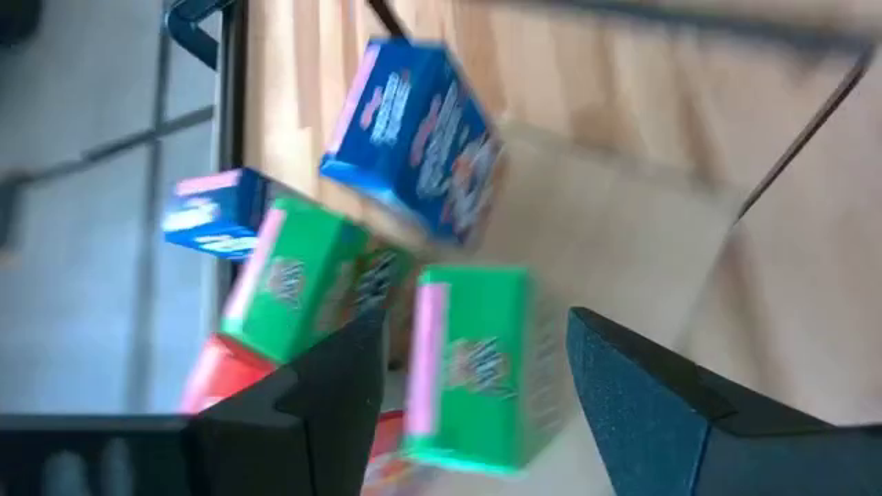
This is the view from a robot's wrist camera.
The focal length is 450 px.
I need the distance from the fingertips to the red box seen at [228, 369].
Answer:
The fingertips are 14.1 centimeters from the red box seen at [228, 369].
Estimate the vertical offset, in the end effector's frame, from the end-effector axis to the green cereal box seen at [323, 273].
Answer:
The up/down offset of the green cereal box seen at [323, 273] from the tool axis, in the gripper's own frame, is 2.0 centimeters down.
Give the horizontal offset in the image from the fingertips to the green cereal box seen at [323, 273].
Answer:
6.3 centimeters to the left, roughly.
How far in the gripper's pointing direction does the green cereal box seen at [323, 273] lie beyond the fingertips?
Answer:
About 8.4 centimeters, forward only.
